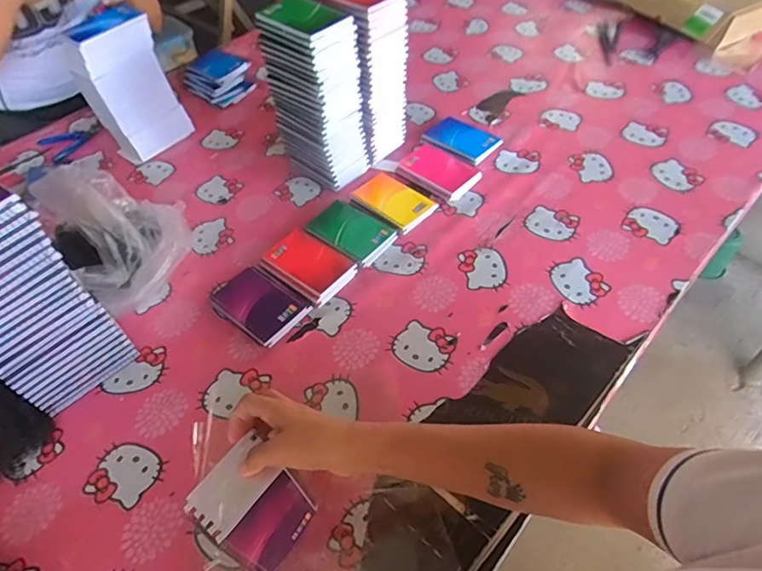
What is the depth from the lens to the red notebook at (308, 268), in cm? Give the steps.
Edge pixels: (278, 242), (341, 289)
Real size across the line of sight ~ 12.3 cm
Size in pixels = sqrt((341 - 278)**2 + (289 - 242)**2) = 79 px
Focal length ~ 500 px
Depth = focal length * real size / size in pixels = 500 * 12.3 / 79 = 77.8 cm
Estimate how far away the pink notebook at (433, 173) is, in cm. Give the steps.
Edge pixels: (408, 154), (470, 189)
Real size across the line of sight ~ 12.9 cm
Size in pixels = sqrt((470 - 408)**2 + (189 - 154)**2) = 71 px
Depth = focal length * real size / size in pixels = 500 * 12.9 / 71 = 90.8 cm
